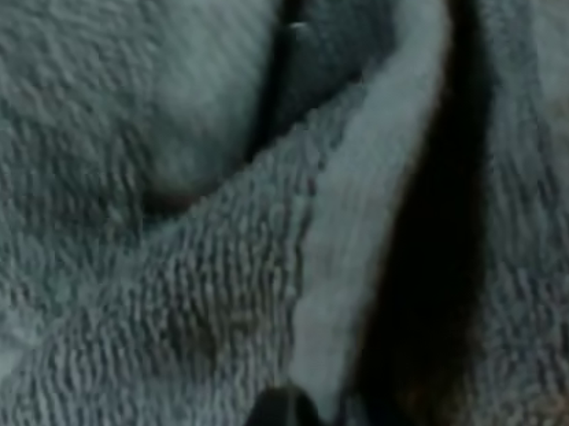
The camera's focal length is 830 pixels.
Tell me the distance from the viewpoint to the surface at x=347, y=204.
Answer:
118 millimetres
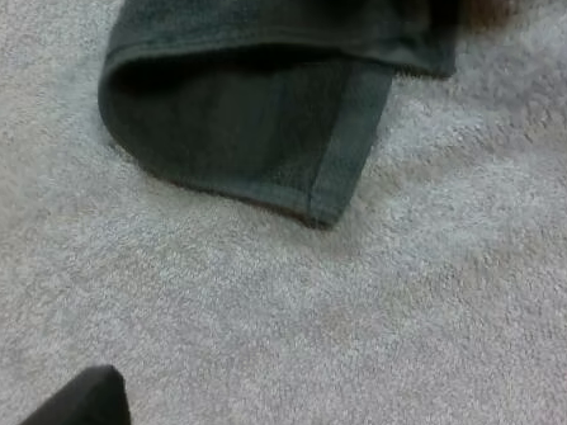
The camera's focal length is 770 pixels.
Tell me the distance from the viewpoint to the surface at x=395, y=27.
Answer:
326 millimetres
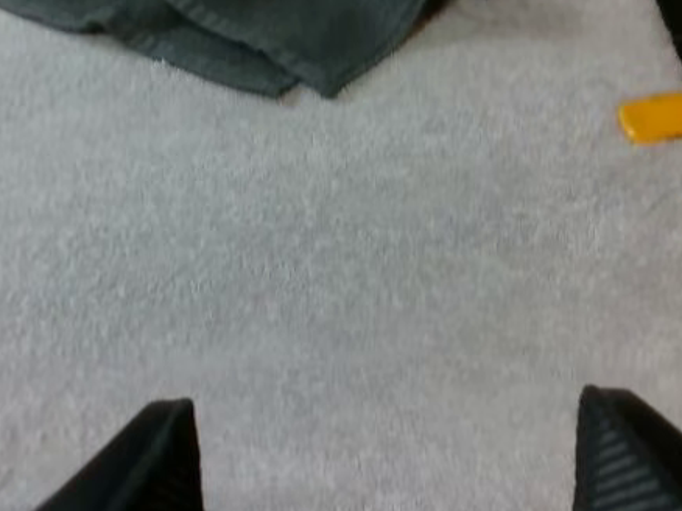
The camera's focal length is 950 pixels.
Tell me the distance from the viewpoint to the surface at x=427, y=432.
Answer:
370 millimetres
